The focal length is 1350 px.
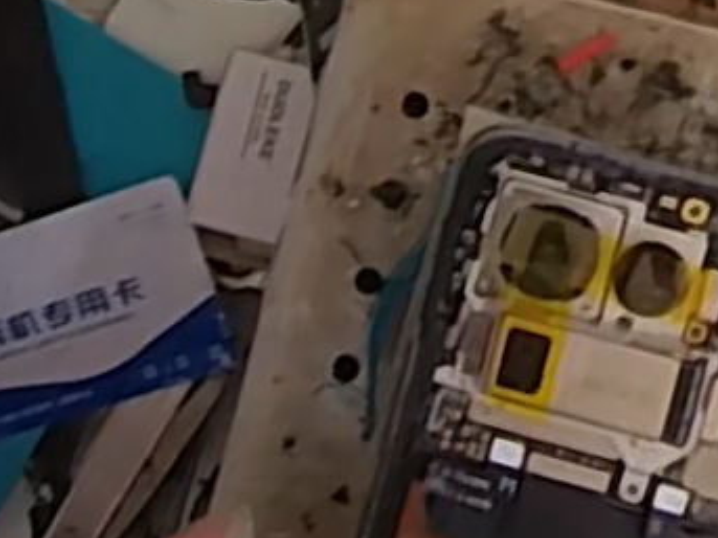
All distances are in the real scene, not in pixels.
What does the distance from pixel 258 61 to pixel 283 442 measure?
0.102 metres

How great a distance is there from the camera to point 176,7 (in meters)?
0.356

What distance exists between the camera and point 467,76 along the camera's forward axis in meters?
0.288

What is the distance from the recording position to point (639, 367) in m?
0.228

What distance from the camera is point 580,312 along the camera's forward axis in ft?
0.751

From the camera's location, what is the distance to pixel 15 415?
0.360 metres

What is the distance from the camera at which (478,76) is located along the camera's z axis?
0.288 meters

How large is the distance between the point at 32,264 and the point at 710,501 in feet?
0.616

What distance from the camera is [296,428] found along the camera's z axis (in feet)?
0.978

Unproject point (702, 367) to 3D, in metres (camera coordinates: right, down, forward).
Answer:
(0.056, 0.016, 0.227)

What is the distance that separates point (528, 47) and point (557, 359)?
0.281 feet

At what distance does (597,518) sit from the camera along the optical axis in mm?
235

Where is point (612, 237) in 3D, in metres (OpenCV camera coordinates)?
(0.042, -0.005, 0.229)

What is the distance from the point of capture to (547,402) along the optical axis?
22.9 cm

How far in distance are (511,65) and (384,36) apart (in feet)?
0.091

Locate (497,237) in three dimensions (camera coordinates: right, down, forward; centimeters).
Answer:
(2.3, -0.5, 23.0)

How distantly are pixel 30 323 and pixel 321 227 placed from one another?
0.336 ft

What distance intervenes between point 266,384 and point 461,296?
0.260ft
